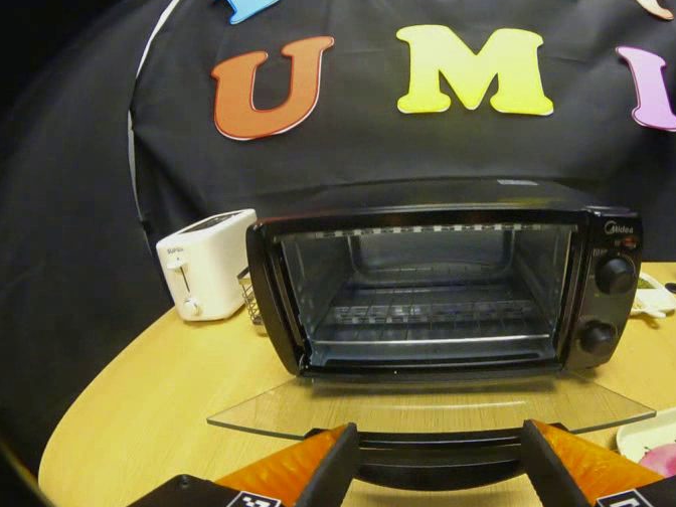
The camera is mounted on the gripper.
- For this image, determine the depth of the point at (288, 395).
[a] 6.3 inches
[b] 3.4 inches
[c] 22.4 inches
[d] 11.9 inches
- [d]
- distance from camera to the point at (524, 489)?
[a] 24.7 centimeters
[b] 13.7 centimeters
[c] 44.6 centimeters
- [b]
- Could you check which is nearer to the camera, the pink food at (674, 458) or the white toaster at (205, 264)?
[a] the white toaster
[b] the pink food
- [b]
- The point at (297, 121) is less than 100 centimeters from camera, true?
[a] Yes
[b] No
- [a]
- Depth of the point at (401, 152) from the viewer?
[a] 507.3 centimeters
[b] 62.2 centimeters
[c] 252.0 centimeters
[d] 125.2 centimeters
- [b]
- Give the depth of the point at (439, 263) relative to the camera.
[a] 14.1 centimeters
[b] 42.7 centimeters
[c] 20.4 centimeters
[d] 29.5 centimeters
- [b]
